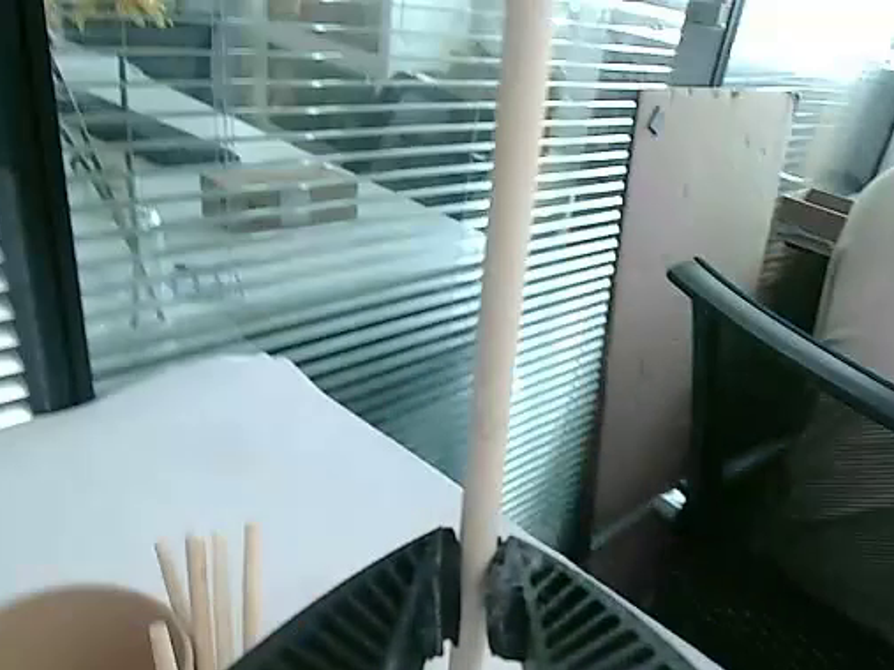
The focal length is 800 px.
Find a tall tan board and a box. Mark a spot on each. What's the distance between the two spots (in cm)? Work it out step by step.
Tall tan board: at (709, 145), depth ≈ 121.9 cm
Box: at (245, 198), depth ≈ 73.7 cm
Gap across the image ≈ 59.7 cm
Depth gap = 121.9 − 73.7 = 48.2 cm
Total distance = √(gap across the image² + depth gap²) = √(59.7² + 48.2²) = 76.7 cm
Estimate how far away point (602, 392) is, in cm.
124.8
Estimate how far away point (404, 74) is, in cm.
81.1
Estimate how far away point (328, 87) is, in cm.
75.6
